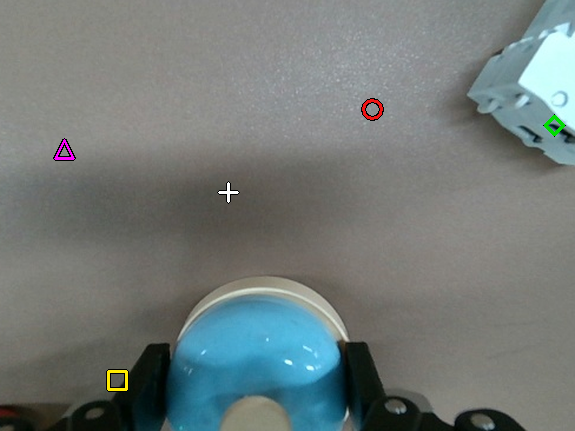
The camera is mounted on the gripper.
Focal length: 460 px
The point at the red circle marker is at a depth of 0.152 m.
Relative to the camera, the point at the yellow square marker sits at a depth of 0.166 m.
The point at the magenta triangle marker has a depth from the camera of 0.152 m.
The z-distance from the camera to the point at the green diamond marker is 0.130 m.
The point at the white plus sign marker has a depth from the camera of 0.156 m.
